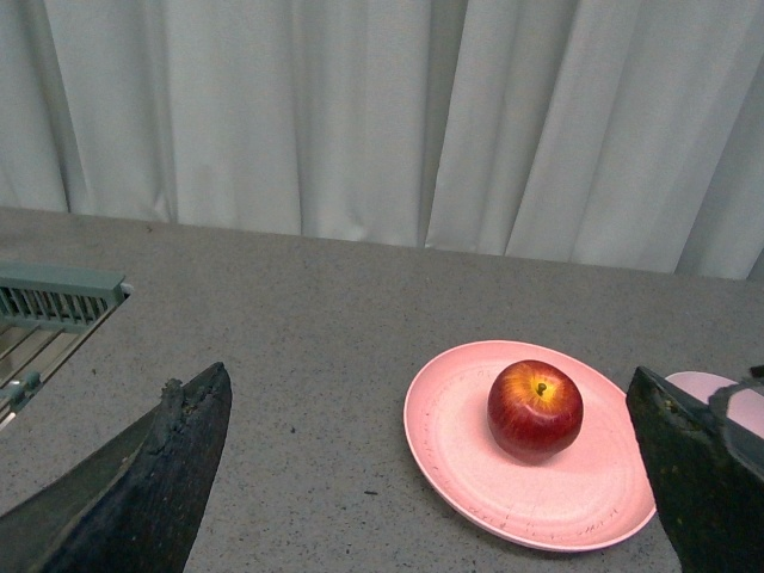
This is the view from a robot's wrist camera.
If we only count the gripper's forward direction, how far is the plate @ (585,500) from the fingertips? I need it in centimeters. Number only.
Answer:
17.3
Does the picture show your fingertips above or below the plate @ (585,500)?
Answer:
above
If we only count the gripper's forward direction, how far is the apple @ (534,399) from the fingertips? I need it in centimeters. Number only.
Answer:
21.3
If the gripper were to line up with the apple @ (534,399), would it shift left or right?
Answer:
right
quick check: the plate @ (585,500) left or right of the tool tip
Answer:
right
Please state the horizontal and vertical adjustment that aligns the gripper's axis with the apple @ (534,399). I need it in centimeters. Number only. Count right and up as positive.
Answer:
(11.4, -20.1)
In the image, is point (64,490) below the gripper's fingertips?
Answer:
yes
